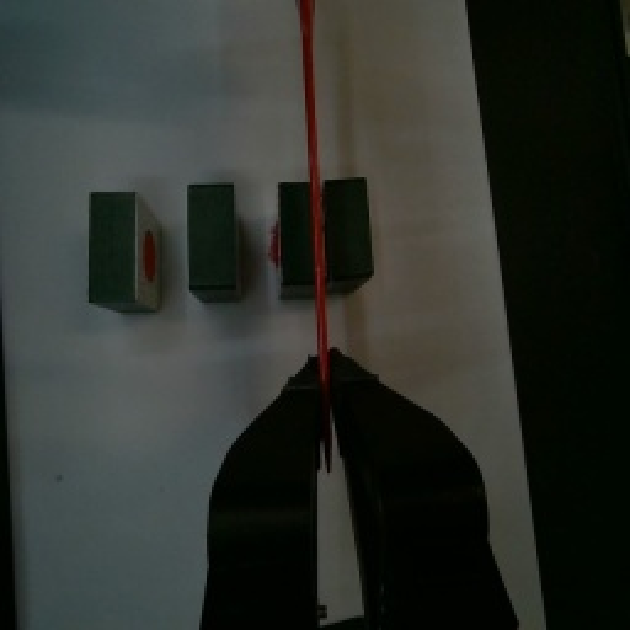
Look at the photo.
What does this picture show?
It shows a black gripper and a thin red strand over a white surface with a row of dark green-topped blocks.
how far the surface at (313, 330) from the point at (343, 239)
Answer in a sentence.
The straight-line distance between the surface at (313, 330) and the point at (343, 239) is 0.045 m.
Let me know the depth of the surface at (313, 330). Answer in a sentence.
The z-distance from the camera to the surface at (313, 330) is 0.200 m.
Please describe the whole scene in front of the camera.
A row of four dark green-topped blocks stands on a white surface, with red marks showing on some of their sides. A black gripper reaches in from the bottom, and a thin red strand runs from the top of the picture down to its tip. The light is dim, and the area to the right of the white surface is dark.
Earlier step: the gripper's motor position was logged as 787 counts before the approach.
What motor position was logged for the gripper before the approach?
The logged motor position was 787 counts.
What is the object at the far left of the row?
It is a dark green-topped block with a red mark on its pale side.
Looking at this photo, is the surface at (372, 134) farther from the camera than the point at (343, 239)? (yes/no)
yes
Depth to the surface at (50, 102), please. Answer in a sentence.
The depth at the surface at (50, 102) is 0.203 m.
